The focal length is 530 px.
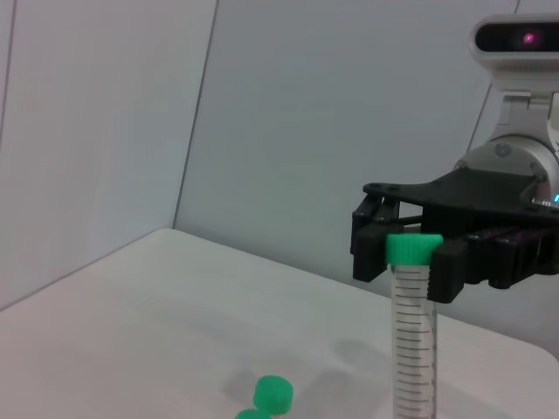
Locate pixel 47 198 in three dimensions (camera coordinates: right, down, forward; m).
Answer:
(-0.216, -0.013, 0.514)

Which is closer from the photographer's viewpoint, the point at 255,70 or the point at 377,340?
the point at 377,340

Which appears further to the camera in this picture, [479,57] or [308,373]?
[308,373]

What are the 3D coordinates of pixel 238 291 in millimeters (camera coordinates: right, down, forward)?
(-43, 100, 660)

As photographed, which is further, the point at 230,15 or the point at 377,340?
the point at 230,15

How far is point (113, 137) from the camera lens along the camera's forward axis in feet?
1.963

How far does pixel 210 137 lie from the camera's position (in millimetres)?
807

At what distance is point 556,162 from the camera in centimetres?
30.9

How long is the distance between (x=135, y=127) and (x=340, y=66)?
0.973 feet

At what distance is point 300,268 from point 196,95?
11.93 inches

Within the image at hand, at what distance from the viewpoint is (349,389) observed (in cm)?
51.1

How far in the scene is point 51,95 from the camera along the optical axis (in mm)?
478

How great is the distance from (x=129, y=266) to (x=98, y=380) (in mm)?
232

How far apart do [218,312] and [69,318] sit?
0.519ft

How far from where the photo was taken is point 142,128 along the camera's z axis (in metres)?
0.656

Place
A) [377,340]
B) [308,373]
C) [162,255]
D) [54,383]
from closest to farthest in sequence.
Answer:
[54,383], [308,373], [377,340], [162,255]

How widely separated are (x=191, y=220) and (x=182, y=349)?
14.06 inches

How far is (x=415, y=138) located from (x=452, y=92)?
7.6 cm

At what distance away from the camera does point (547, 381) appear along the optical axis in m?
0.634

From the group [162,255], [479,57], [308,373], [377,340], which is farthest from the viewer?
[162,255]

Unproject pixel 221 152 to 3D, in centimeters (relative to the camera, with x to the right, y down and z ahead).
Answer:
(-7.9, -9.1, 80.7)

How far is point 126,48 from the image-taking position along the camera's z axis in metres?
0.570

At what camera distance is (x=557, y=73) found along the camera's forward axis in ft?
0.955
